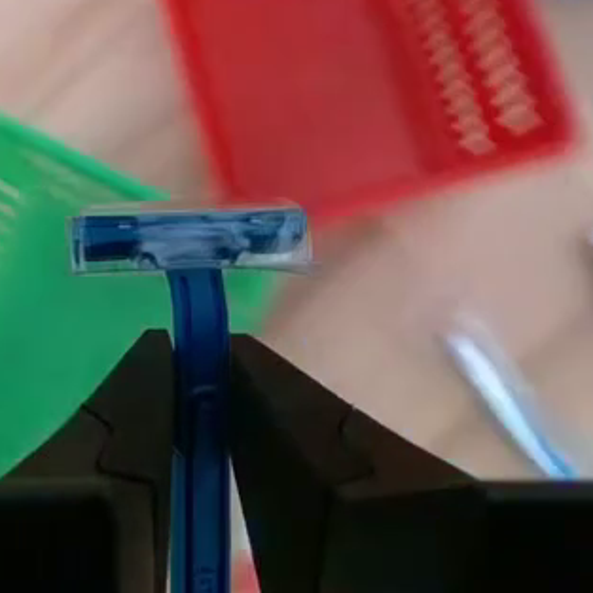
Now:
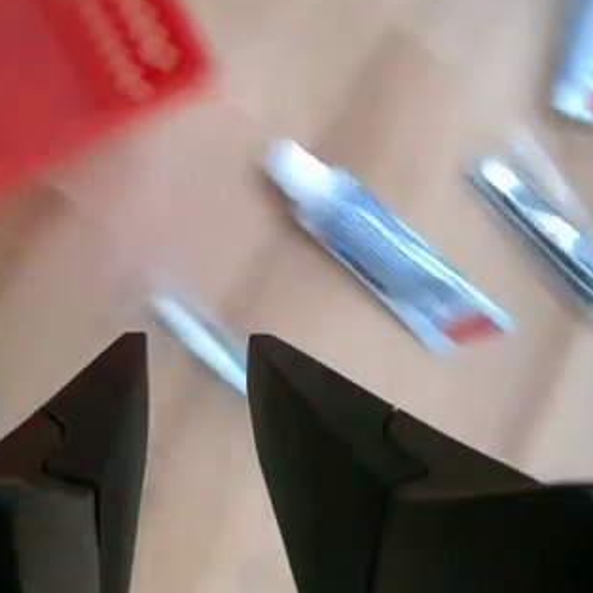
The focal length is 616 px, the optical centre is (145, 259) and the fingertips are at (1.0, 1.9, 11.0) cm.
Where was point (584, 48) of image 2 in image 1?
out of view
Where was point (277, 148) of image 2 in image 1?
out of view
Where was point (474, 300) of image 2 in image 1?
out of view
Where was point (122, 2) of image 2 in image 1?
[491, 71]
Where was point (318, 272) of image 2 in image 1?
out of view
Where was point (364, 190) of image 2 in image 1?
out of view
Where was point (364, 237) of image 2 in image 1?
out of view
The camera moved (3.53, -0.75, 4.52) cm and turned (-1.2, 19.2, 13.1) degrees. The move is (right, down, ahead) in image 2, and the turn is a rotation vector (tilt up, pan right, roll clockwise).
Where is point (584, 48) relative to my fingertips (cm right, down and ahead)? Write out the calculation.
Same point in image 1: out of view, so can't triangulate
Estimated depth ≈ 25.9 cm
Right of the camera ≈ 18.7 cm
Down from the camera ≈ -9.0 cm
From the fingertips = (right, down, depth) − fingertips = (18.7, -9.0, 25.9) − (1.0, 1.9, 11.0) = (17.7, -10.9, 14.9) cm
Between the fingers? no
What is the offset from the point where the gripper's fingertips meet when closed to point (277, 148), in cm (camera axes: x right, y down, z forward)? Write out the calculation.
Same point in image 1: out of view, so can't triangulate
Estimated depth ≈ 23.5 cm
Right of the camera = (x − centre x) × depth / focal length = (277 − 145) × 23.5 / 616 = 5.0 cm
Down from the camera = (y − centre y) × depth / focal length = (148 − 259) × 23.5 / 616 = -4.2 cm
From the fingertips = (right, down, depth) − fingertips = (5.0, -4.2, 23.5) − (1.0, 1.9, 11.0) = (4.0, -6.1, 12.5) cm
Between the fingers? no
